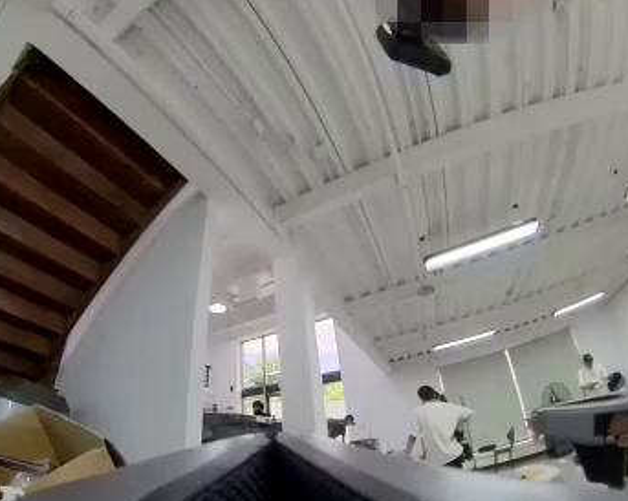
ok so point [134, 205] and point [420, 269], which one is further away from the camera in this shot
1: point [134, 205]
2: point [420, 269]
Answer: 2
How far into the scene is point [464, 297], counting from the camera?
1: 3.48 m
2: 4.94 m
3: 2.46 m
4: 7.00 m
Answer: 1
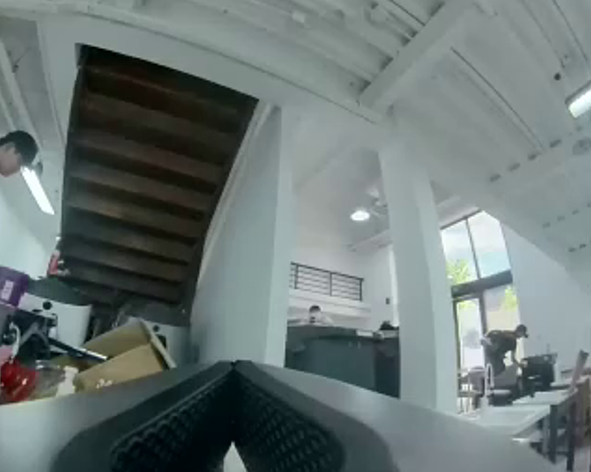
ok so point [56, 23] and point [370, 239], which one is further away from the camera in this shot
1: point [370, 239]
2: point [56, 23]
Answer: 1
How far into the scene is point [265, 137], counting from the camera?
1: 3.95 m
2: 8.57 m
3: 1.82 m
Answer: 3
